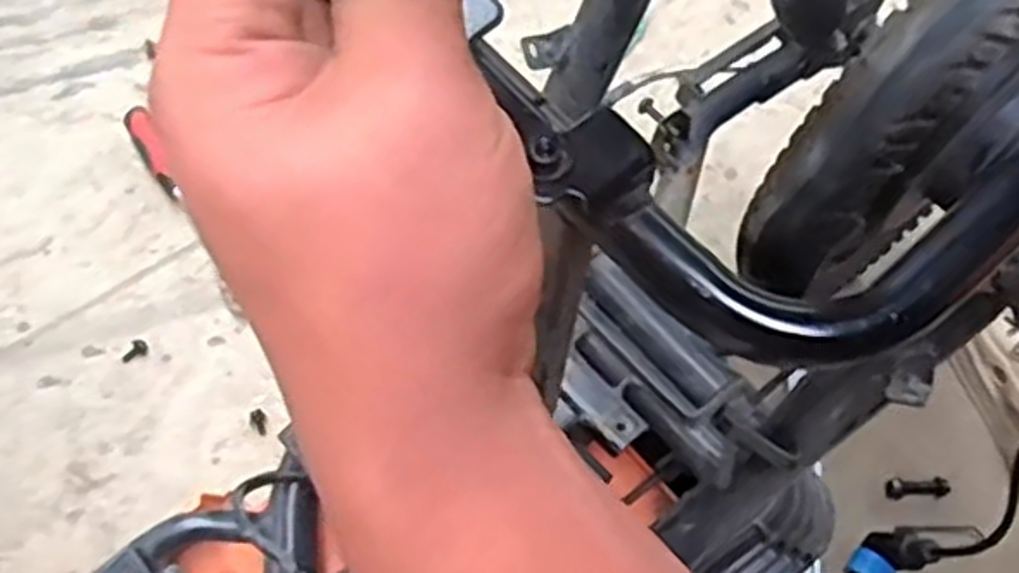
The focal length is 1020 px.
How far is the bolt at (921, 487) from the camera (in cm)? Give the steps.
Opposite edges: (884, 488), (951, 487)
Physical size ≈ 5.6 cm
Apparent size = √((951 − 884)² + (488 − 487)²) = 67 px
Depth = focal length × physical size ÷ apparent size = 1020 × 5.6 ÷ 67 = 85.3 cm
